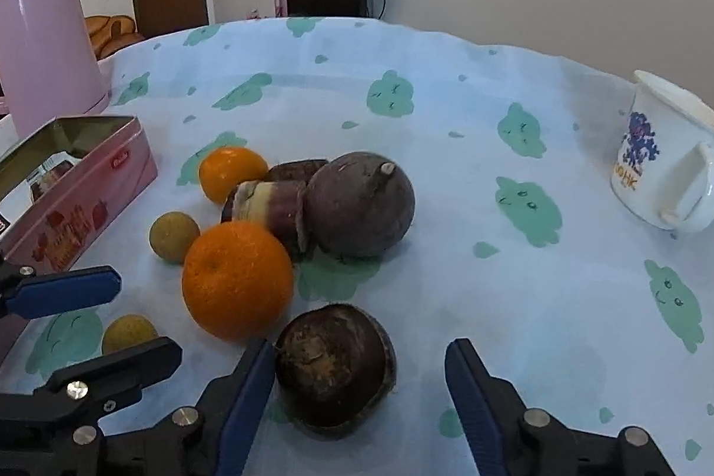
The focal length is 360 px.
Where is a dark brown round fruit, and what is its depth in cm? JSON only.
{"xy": [335, 358], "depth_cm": 11.0}
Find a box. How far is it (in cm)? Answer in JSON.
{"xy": [110, 150], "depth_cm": 18.4}
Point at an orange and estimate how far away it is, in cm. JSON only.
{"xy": [237, 283], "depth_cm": 12.3}
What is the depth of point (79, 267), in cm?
17.1
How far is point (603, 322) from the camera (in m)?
0.150
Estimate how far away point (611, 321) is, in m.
0.150
